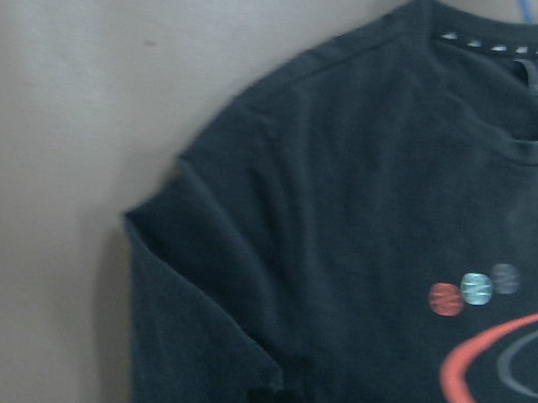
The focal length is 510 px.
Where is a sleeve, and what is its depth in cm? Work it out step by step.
Location: (208, 296)
Opposite edges: (132, 256), (276, 252)
Size in pixels = √((276 − 132)² + (256 − 252)²) = 144 px
Physical size ≈ 7.2 cm
Distance from the camera = focal length × physical size / size in pixels = 510 × 7.2 / 144 = 25.5 cm
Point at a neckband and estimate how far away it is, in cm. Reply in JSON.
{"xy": [429, 18], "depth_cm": 32.5}
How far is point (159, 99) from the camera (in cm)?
25.7
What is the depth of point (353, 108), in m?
0.294
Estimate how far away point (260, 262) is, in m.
0.250
